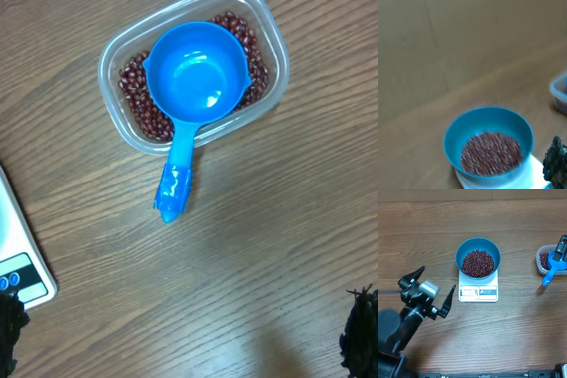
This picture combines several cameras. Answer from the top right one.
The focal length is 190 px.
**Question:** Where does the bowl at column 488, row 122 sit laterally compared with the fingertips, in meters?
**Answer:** right 0.07 m

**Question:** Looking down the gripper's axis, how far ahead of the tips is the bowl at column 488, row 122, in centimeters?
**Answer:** 28 cm

